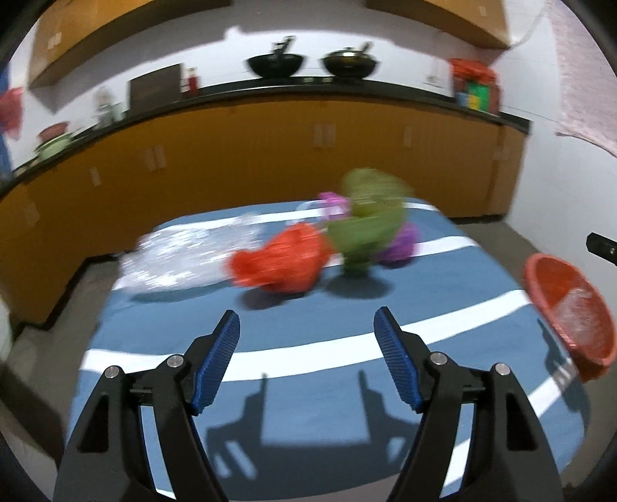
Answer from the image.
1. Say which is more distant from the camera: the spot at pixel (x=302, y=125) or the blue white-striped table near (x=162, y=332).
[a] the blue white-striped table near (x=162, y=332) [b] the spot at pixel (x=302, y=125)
b
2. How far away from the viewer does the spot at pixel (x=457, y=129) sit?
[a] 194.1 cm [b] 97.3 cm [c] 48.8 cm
b
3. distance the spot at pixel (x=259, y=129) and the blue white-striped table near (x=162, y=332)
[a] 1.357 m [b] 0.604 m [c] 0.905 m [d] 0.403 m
c
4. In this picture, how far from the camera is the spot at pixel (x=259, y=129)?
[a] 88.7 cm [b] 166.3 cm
a
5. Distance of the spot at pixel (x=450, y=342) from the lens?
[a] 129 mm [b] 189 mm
b
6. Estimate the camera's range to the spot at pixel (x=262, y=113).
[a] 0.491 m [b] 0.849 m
b
